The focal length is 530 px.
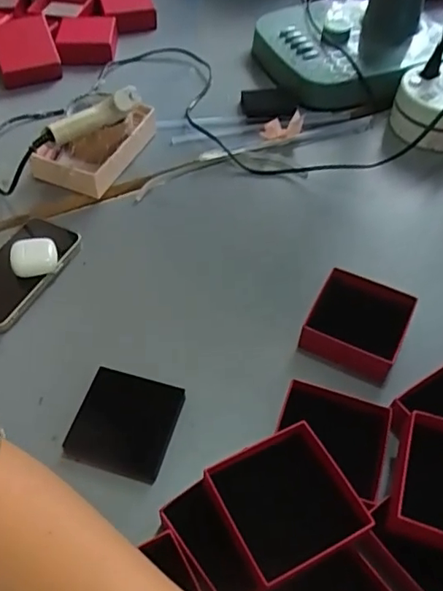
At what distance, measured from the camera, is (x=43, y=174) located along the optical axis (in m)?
0.661

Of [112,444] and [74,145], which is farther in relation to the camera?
[74,145]

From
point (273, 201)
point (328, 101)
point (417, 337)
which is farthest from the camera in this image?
point (328, 101)

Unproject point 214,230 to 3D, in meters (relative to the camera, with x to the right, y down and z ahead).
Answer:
(-0.010, -0.083, 0.691)

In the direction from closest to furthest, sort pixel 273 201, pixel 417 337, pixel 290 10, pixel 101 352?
pixel 417 337 → pixel 101 352 → pixel 273 201 → pixel 290 10

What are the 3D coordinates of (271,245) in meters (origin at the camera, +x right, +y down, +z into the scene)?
(0.062, -0.063, 0.689)

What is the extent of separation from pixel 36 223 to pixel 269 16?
1.862ft

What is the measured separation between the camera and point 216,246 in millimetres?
687

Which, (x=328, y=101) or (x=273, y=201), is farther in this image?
(x=328, y=101)

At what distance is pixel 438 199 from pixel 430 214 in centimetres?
3.9

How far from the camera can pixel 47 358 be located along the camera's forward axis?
629 mm

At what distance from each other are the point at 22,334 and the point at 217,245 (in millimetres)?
264

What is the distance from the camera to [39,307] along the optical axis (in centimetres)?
62.0

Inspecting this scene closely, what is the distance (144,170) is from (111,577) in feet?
1.740

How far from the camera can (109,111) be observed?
620 mm

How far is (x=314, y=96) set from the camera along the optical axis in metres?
0.796

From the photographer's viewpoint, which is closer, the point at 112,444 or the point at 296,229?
the point at 112,444

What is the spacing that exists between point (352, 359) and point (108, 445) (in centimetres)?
23.8

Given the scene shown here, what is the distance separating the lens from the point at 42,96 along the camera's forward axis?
0.809 meters

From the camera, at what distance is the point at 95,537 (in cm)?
29.6

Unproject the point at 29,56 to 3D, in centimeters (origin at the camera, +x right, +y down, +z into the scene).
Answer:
(-31.1, -38.4, 87.0)

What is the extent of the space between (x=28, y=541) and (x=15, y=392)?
1.211 ft

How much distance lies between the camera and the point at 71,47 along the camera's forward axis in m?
0.876
